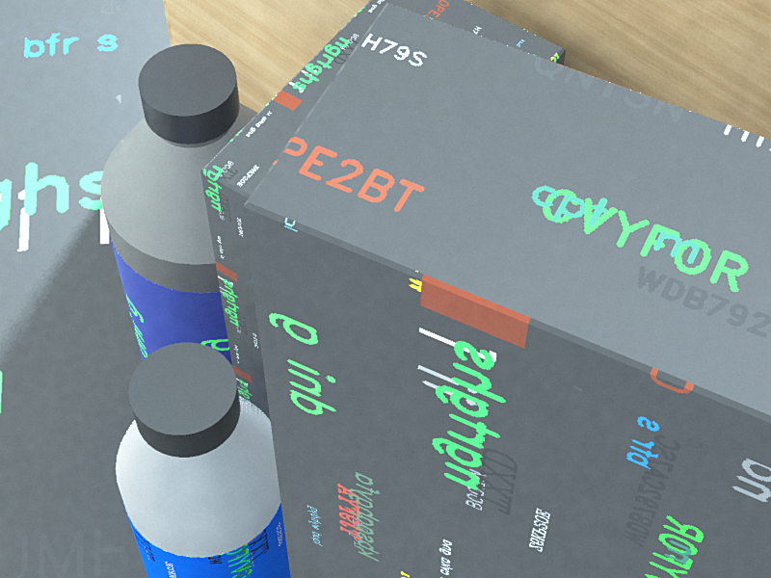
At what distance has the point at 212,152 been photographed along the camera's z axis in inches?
17.55

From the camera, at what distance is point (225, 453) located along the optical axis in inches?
16.05

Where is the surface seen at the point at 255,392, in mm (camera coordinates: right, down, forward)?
(-44, 35, 484)

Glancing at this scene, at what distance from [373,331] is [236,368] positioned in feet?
0.741

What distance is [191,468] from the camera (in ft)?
1.330

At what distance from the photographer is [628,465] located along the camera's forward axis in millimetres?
254

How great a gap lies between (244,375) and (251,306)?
4.8 cm

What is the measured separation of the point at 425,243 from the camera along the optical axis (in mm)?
242

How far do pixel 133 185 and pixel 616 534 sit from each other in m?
0.235

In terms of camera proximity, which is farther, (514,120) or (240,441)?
(240,441)

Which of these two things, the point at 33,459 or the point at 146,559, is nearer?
the point at 146,559

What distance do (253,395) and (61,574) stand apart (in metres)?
0.104

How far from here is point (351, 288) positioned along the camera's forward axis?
251 millimetres

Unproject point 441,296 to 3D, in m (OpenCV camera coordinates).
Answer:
(0.009, 0.001, 0.240)

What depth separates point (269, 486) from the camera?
0.426 meters

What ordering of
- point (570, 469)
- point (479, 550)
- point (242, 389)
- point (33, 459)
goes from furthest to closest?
point (33, 459), point (242, 389), point (479, 550), point (570, 469)

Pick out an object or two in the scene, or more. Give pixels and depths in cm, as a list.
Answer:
- bottle [199, 471]: 40.7 cm

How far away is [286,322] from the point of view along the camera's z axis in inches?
10.71
